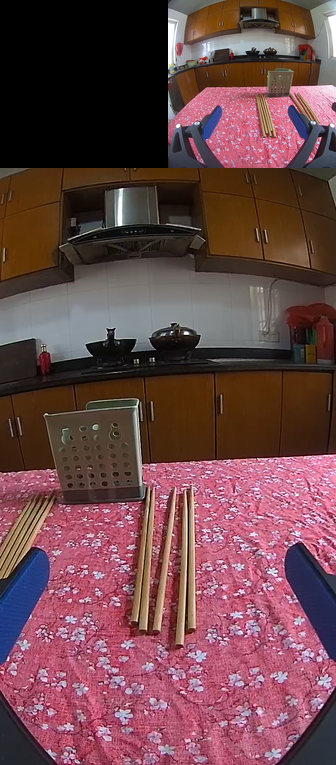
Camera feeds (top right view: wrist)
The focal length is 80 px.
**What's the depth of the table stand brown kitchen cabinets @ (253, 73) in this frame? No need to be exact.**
around 61 inches

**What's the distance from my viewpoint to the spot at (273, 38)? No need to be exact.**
around 72 inches

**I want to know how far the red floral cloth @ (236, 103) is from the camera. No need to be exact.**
around 15 inches

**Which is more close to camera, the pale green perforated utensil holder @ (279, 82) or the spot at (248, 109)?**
the spot at (248, 109)

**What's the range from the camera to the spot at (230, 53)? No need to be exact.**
around 76 inches

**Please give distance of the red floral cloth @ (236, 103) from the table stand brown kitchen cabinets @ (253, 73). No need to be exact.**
around 48 inches

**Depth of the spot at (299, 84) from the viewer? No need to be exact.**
around 65 inches

